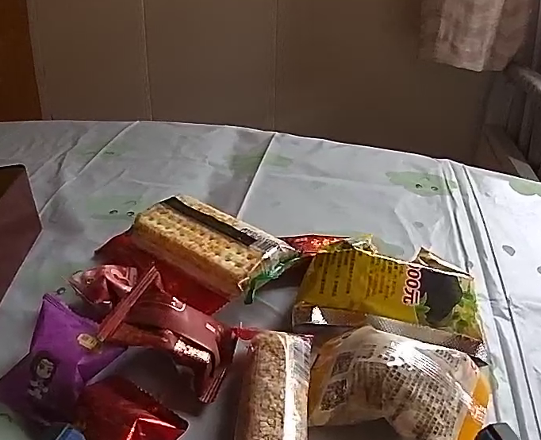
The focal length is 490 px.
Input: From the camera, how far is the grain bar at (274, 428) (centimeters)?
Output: The distance between the lens and the grain bar at (274, 428) is 18.4 cm.
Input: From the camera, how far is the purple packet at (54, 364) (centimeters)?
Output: The distance between the lens and the purple packet at (54, 364) is 21.0 cm.
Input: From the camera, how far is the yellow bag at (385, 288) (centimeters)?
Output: The distance between the lens and the yellow bag at (385, 288) is 26.1 cm.
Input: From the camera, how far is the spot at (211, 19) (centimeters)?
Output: The distance between the lens and the spot at (211, 19) is 129.8 cm.
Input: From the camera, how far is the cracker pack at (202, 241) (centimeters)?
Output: The distance between the lens and the cracker pack at (202, 241) is 28.5 cm.
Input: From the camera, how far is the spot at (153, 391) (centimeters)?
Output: The distance between the lens and the spot at (153, 391) is 22.7 cm.
